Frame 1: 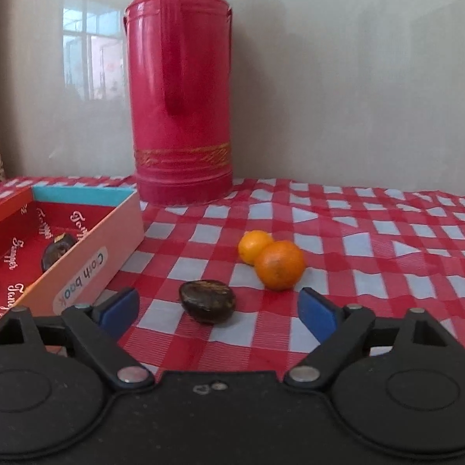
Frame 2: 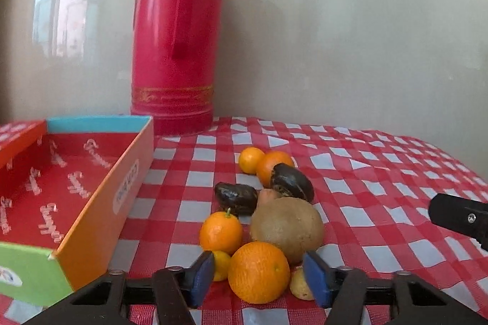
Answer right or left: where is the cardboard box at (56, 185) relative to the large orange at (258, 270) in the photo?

Left

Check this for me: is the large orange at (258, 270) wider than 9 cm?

No

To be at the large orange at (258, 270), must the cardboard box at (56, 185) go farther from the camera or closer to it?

Closer

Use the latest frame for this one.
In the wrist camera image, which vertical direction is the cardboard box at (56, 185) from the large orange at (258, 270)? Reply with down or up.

Up

